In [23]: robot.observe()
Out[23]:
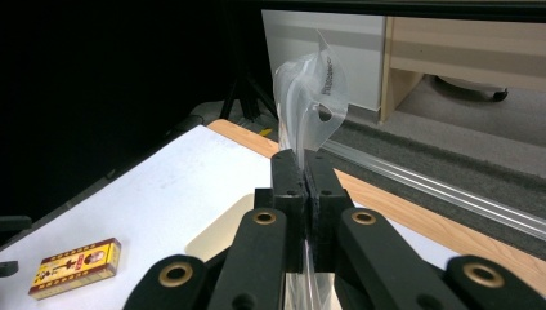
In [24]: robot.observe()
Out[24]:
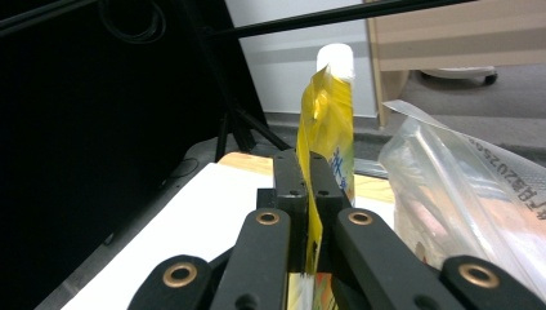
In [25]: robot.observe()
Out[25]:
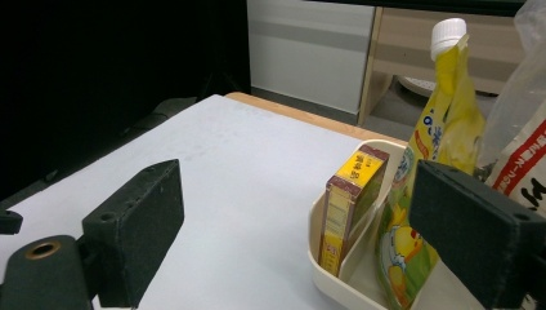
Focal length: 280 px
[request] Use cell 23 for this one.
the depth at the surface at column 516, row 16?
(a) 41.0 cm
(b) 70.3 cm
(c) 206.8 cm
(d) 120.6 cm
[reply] b
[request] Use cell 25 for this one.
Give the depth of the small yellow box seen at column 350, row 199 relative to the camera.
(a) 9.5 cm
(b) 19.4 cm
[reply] b
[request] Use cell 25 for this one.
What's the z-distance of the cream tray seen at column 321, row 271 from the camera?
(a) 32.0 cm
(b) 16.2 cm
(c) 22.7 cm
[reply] c
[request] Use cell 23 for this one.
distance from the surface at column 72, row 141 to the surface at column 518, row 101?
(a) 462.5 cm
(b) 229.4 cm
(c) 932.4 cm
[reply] b
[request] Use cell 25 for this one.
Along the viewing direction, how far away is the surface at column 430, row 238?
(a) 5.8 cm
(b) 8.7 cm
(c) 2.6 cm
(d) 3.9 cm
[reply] b
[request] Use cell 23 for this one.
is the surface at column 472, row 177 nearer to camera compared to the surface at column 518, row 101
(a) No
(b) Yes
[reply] b
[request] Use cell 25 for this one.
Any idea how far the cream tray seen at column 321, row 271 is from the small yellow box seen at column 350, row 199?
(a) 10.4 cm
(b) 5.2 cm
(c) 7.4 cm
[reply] c
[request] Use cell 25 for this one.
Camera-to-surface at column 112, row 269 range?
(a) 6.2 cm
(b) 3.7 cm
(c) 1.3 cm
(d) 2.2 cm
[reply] a
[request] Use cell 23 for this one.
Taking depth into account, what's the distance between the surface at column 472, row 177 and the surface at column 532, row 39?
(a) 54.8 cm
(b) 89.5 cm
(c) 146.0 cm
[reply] a
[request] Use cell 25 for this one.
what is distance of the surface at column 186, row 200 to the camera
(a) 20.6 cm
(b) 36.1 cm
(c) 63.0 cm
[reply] b
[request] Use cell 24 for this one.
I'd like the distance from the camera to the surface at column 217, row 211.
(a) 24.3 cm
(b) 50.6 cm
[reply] b
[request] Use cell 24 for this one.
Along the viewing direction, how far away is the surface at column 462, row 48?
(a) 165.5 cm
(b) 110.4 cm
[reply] b
